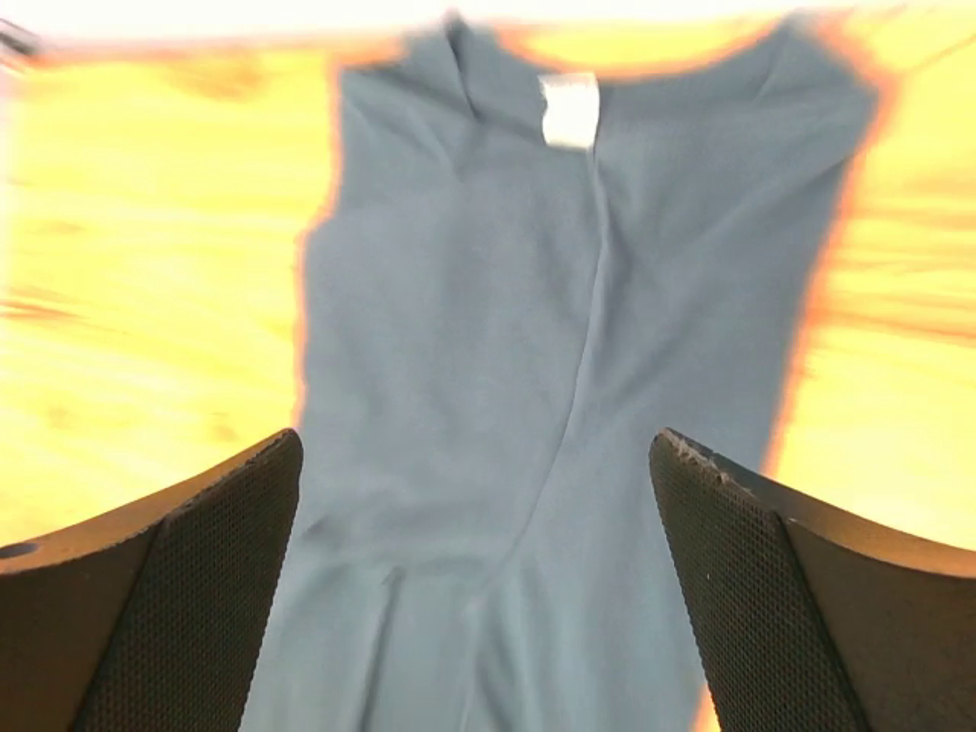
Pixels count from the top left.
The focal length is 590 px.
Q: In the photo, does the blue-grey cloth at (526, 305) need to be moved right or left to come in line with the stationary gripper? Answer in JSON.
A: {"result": "left"}
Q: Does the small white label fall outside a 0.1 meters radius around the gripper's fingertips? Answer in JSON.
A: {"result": true}
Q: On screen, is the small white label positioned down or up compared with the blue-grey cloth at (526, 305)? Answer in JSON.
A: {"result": "up"}
